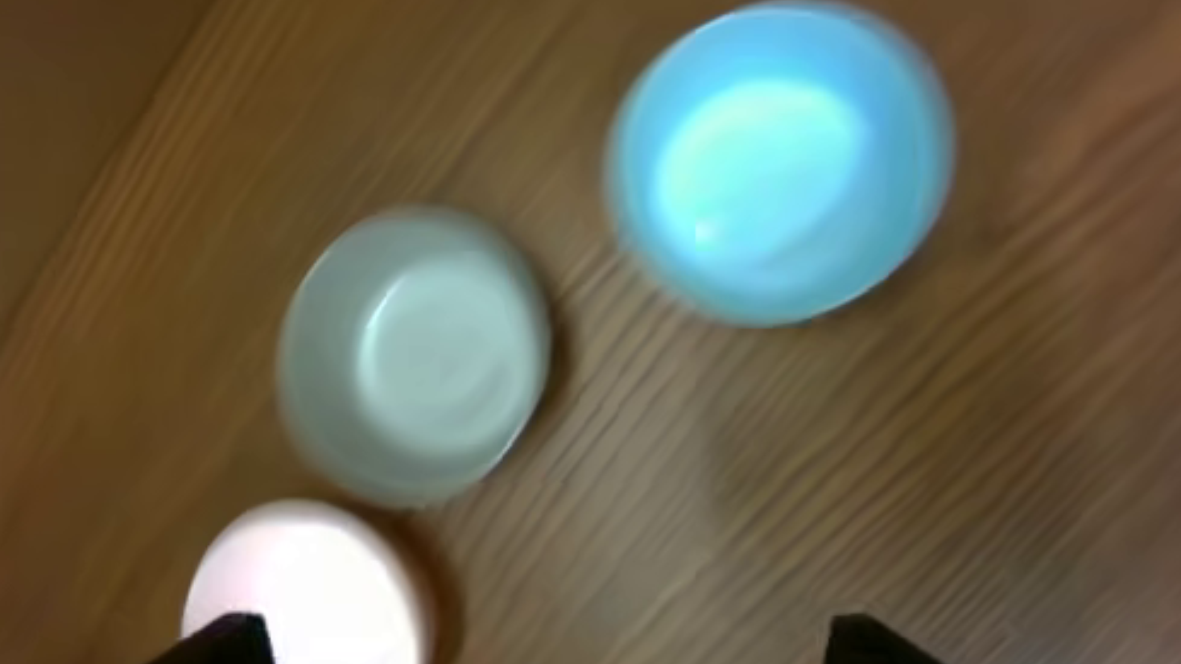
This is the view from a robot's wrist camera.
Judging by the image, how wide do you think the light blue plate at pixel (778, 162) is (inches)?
5 inches

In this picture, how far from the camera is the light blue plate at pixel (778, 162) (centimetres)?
33 centimetres

